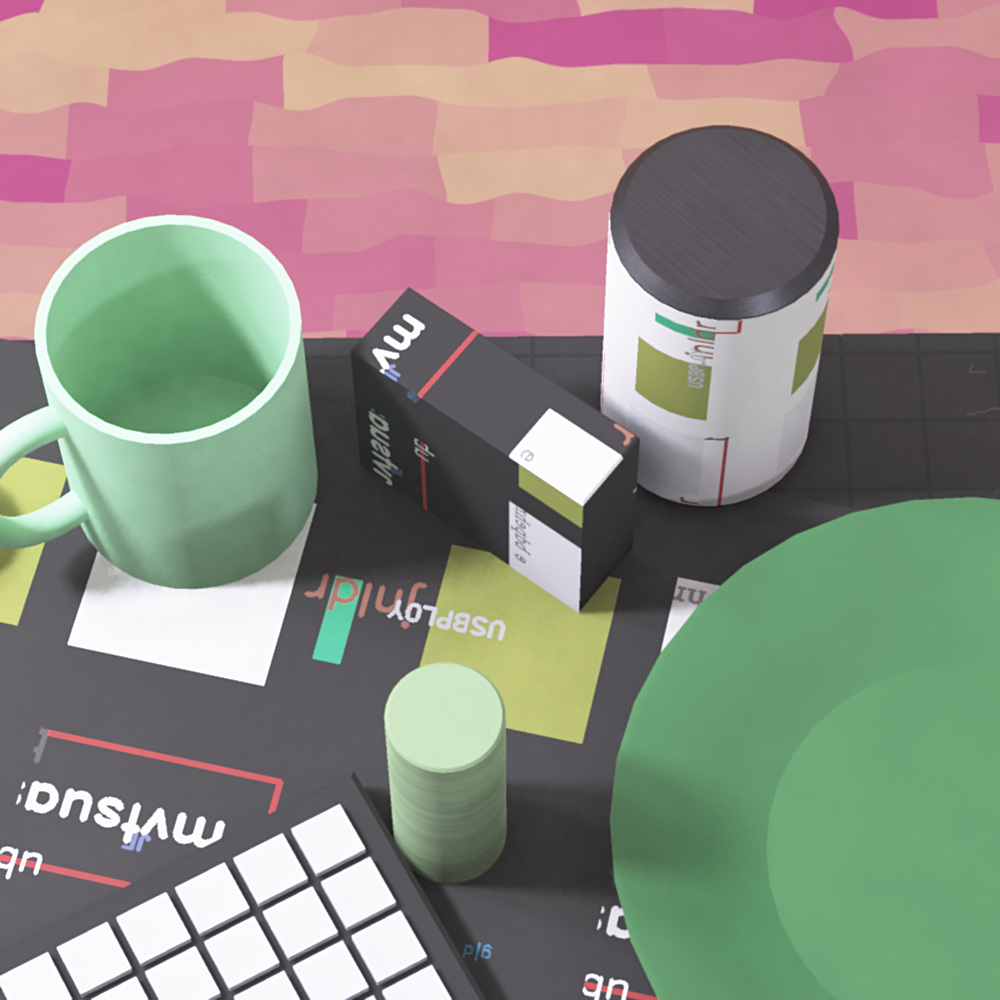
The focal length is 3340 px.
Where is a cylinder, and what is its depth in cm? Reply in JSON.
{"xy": [447, 771], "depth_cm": 91.6}
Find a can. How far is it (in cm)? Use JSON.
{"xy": [717, 310], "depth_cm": 94.3}
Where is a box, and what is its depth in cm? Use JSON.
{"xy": [495, 448], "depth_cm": 97.8}
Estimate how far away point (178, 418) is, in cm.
106.0
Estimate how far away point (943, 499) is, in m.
1.023
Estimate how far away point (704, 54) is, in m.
1.946
